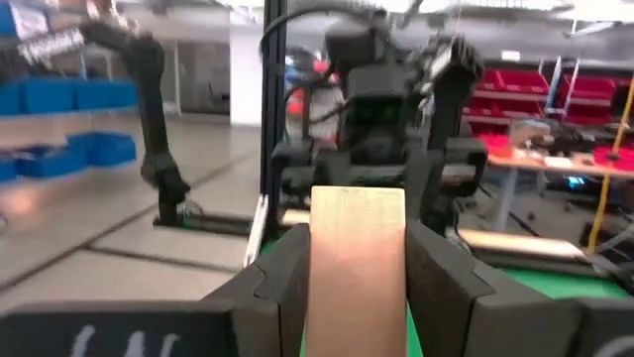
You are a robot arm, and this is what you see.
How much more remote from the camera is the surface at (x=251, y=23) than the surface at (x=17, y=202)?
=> About 1.56 meters.
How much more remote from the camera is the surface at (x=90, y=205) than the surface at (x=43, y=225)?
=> About 0.45 meters.
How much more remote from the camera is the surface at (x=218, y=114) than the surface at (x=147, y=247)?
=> About 2.53 meters.
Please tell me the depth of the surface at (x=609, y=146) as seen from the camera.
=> It's about 2.48 meters away.
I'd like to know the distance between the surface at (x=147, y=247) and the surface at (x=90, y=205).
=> The distance is about 1.14 meters.
